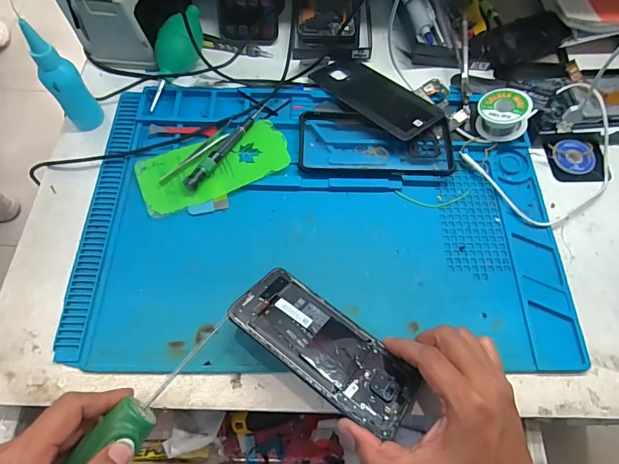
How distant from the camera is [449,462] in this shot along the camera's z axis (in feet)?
0.886

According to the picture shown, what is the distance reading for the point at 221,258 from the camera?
0.391 m

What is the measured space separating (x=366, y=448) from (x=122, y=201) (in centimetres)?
32.7

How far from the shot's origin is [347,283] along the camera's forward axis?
381 millimetres

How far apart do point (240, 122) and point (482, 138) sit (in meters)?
0.278

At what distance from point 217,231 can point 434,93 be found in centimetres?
30.4

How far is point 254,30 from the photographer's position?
503 millimetres

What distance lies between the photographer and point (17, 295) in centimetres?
36.8

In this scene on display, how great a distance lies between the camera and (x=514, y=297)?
1.235ft

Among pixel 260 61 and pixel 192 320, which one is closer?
pixel 192 320

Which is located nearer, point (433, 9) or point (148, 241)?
point (148, 241)

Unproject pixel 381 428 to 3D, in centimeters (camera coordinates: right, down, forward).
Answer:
(5.4, 14.8, 29.3)

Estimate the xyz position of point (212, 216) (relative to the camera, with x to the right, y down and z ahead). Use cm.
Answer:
(-10.0, -1.6, 40.7)

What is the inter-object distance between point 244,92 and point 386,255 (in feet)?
0.850

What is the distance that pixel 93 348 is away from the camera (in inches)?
13.68

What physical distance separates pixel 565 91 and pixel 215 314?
0.486 meters

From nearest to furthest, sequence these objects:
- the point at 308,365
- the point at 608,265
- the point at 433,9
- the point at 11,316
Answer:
1. the point at 308,365
2. the point at 11,316
3. the point at 608,265
4. the point at 433,9

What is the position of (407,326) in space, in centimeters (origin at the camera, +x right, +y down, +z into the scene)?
(9.2, 8.9, 36.4)

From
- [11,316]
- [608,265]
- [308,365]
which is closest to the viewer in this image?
[308,365]

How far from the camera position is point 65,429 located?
262 mm

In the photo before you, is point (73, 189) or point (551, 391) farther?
point (73, 189)

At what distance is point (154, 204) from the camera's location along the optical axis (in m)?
0.404

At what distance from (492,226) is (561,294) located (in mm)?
91
